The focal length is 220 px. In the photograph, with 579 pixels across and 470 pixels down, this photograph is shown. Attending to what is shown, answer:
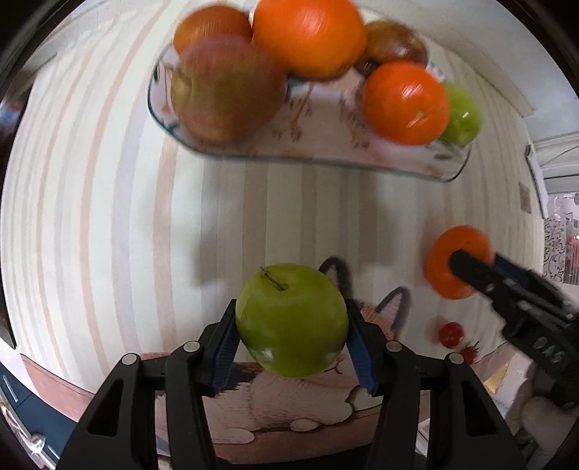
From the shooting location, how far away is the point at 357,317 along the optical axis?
0.093m

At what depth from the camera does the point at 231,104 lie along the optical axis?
8.3 cm

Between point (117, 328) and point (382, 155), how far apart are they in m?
0.242

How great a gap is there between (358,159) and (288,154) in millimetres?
47

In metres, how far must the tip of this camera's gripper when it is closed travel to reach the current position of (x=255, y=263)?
0.035

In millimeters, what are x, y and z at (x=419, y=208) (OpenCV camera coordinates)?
(110, -32, 164)

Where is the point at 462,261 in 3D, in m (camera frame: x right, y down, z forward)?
(0.112, 0.011, 0.113)

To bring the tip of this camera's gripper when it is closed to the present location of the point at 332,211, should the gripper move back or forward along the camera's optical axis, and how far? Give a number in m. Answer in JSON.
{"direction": "forward", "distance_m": 0.021}

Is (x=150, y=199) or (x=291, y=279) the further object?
(x=150, y=199)

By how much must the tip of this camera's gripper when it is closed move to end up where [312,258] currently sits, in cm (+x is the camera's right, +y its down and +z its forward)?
(1.5, -2.6, 1.9)

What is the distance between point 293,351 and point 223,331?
0.029 meters

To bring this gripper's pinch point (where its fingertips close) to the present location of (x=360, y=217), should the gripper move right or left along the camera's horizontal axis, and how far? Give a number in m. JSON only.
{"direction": "right", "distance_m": 0.051}

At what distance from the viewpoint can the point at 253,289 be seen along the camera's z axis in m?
0.093

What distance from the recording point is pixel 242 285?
14.3cm

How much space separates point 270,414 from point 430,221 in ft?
0.715

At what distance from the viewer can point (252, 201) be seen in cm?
14.2

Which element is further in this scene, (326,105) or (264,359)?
(326,105)

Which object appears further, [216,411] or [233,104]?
[216,411]

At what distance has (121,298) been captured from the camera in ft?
0.417

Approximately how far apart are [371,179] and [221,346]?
0.148m

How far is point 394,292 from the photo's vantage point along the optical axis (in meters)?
0.163

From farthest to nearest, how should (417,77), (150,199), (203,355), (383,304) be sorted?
(383,304) → (150,199) → (417,77) → (203,355)

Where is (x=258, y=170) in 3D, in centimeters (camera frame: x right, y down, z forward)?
(-2.2, -5.0, 14.2)

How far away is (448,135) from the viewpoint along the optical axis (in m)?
0.128

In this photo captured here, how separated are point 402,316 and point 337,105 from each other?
0.180m

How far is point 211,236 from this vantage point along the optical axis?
13.8 centimetres

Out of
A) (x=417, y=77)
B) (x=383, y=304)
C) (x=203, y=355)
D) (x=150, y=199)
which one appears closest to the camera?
(x=203, y=355)
